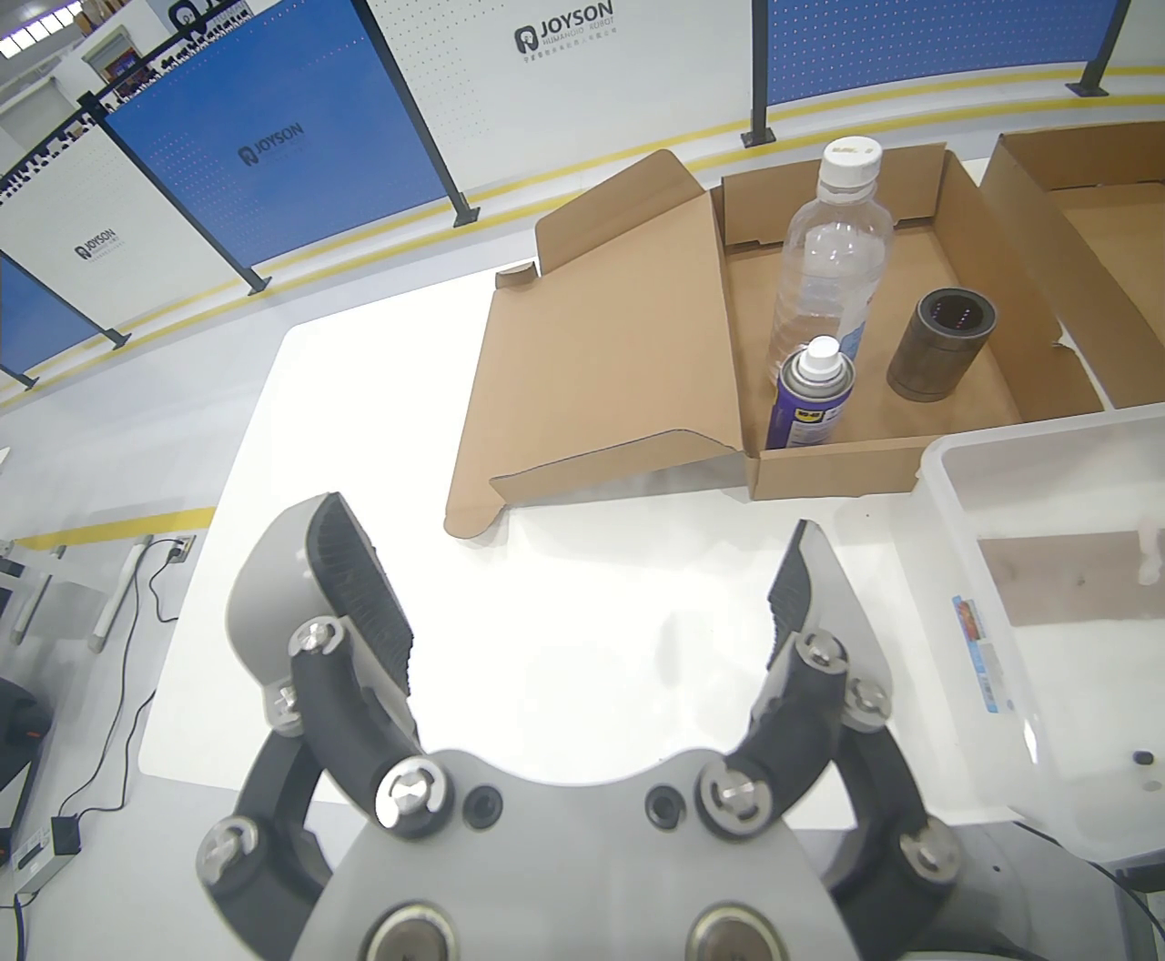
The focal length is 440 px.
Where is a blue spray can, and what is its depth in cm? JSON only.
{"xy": [811, 396], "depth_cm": 26.5}
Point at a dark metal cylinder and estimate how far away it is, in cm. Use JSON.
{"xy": [941, 345], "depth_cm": 28.7}
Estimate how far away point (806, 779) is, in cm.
6.4
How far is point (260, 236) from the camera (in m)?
2.466
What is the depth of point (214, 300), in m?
2.791
